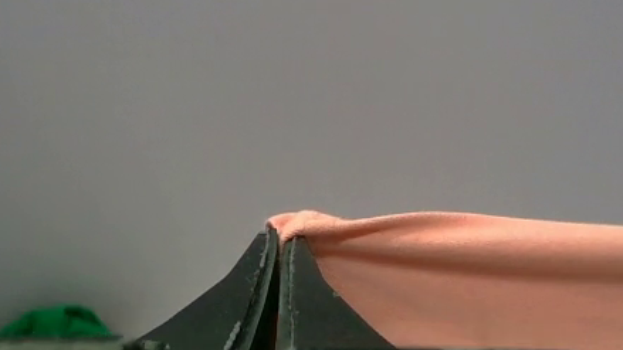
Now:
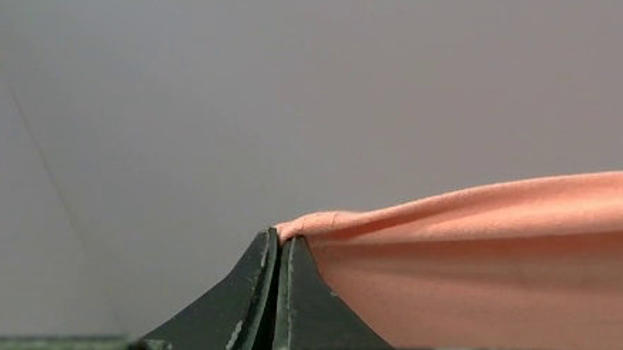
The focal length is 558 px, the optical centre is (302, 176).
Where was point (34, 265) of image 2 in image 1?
out of view
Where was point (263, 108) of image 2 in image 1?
[62, 18]
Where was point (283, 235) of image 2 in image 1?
on the gripper
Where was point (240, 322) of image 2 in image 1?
on the gripper
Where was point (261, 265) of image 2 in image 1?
on the gripper
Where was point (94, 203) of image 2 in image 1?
out of view
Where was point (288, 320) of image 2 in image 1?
on the gripper
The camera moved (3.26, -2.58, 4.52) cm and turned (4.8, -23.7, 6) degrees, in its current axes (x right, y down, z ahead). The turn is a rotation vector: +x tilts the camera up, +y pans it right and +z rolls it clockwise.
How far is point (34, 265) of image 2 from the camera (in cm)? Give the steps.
Match in image 1: out of view, so can't triangulate
Estimated depth ~ 55.6 cm
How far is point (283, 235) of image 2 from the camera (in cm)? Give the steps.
Match in image 1: it moves with the camera, so can't triangulate
Estimated depth ~ 13.7 cm
